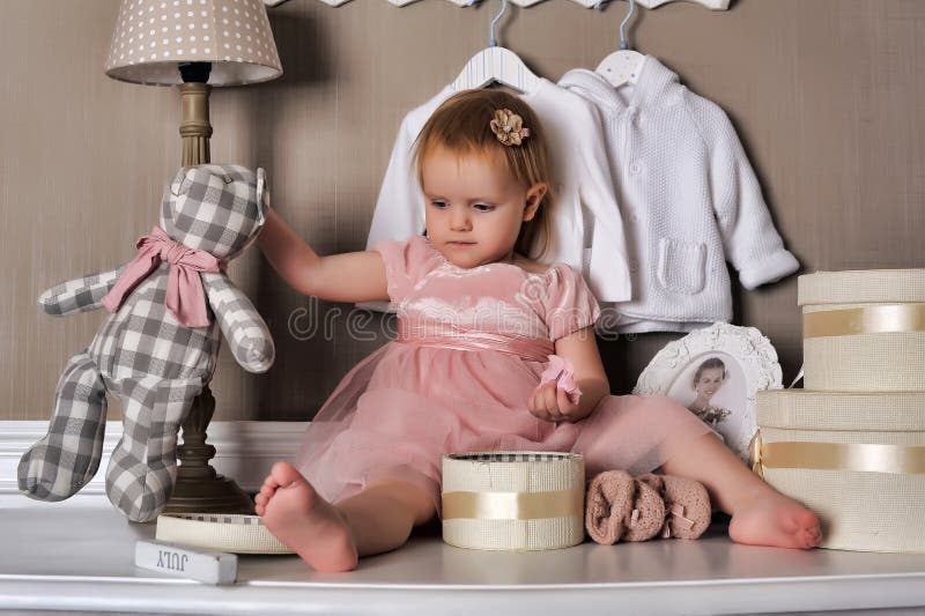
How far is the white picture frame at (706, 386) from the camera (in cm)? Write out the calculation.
Edges: (636, 383), (752, 455)
True size ≈ 19.5 cm
Size in pixels = √((752 - 636)² + (455 - 383)²) = 137 px
Focal length ≈ 1080 px
Distance = focal length × true size / size in pixels = 1080 × 19.5 / 137 = 153.7 cm
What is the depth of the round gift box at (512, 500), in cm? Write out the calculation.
Edges: (440, 501), (584, 501)
True size ≈ 15.0 cm
Size in pixels = 584 - 440 = 144 px
Distance = focal length × true size / size in pixels = 1080 × 15.0 / 144 = 112.5 cm
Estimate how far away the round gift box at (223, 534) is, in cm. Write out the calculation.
Edges: (155, 539), (285, 545)
True size ≈ 12.8 cm
Size in pixels = √((285 - 155)² + (545 - 539)²) = 130 px
Distance = focal length × true size / size in pixels = 1080 × 12.8 / 130 = 106.3 cm
